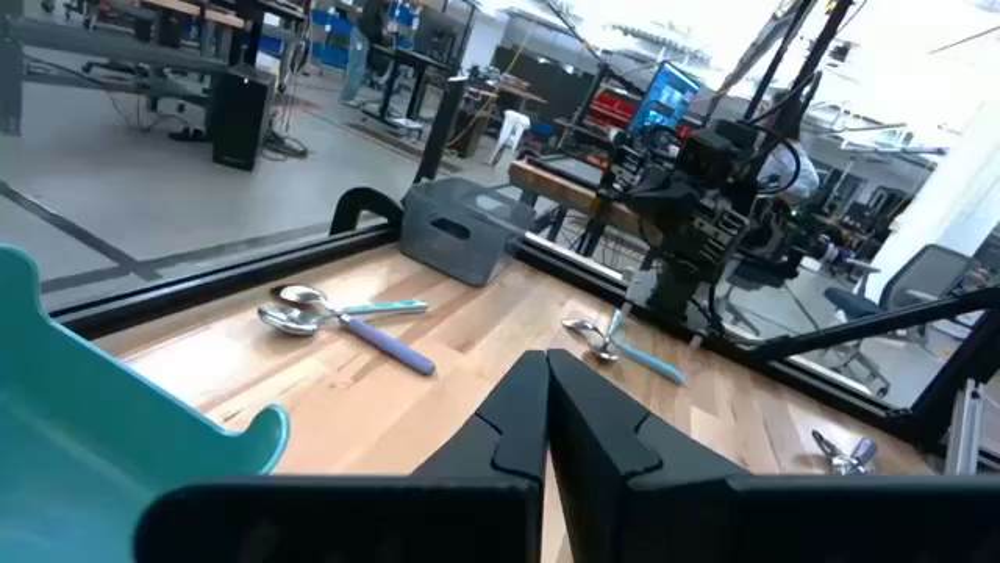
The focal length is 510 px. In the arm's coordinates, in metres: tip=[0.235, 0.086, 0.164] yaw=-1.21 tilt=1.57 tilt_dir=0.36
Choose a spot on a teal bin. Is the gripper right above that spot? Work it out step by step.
Teal bin: pixel (105, 443)
Spot straight below the gripper: below the image
Offset right in the image ≈ -0.162 m
Offset up in the image ≈ 0.112 m
Image right, in the arm's axes = (cos(yaw), sin(yaw)) = (cos(-1.21), sin(-1.21)) = (0.353, -0.936)
Image up, in the arm's axes = (-sin(yaw), cos(yaw)) = (0.936, 0.353)
Move = offset right × image right + offset up × image up = -0.162 × (0.353, -0.936) + 0.112 × (0.936, 0.353) = (0.048, 0.191) m
Target = tip + move = (0.235, 0.086) + (0.048, 0.191) = (0.283, 0.277) m
Length of the move = √(0.048² + 0.191²) = 0.197 m
Lined up (within 0.02 m)? 0.197 ≥ 0.02, so no
